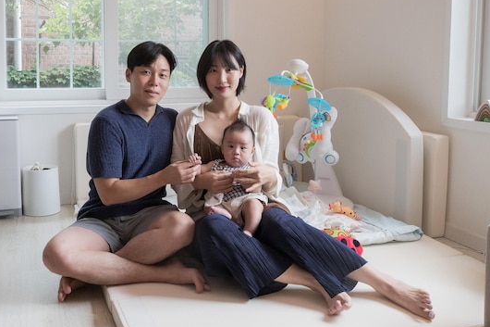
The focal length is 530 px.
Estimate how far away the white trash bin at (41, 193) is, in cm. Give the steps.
Endpoints: (37, 163), (37, 217)
Physical span ≈ 29.7 cm
Span in pixels = 217 − 163 = 54 px
Depth = focal length × physical span / span in pixels = 530 × 29.7 / 54 = 291.5 cm
